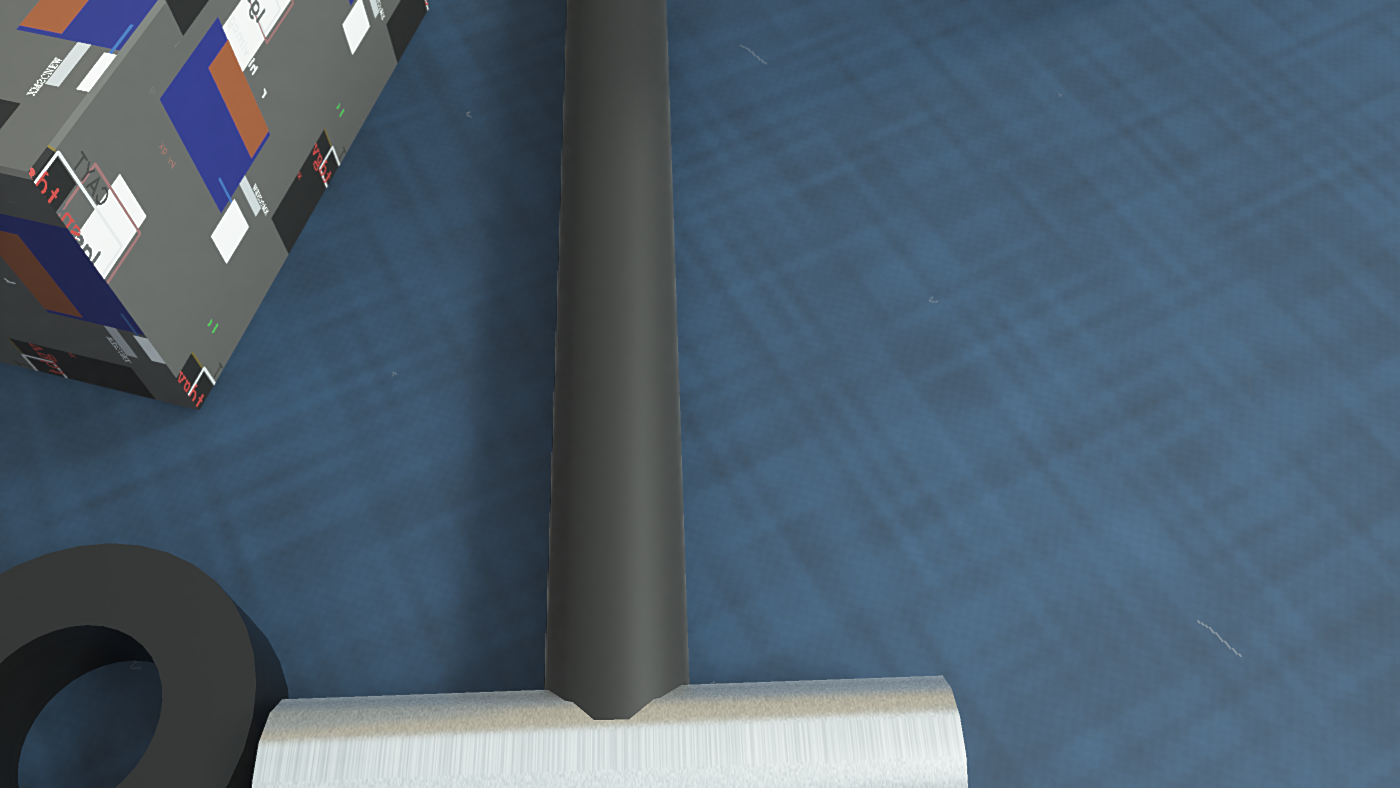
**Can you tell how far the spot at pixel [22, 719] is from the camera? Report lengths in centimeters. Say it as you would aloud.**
Twenty centimetres.

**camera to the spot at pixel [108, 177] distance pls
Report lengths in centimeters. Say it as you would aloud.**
Twenty centimetres.

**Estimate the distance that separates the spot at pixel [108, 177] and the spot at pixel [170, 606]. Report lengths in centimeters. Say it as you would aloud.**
Seven centimetres.

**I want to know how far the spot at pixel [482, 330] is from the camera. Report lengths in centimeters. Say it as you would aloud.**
Twenty-five centimetres.

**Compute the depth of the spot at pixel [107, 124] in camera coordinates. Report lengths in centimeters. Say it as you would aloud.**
Nineteen centimetres.

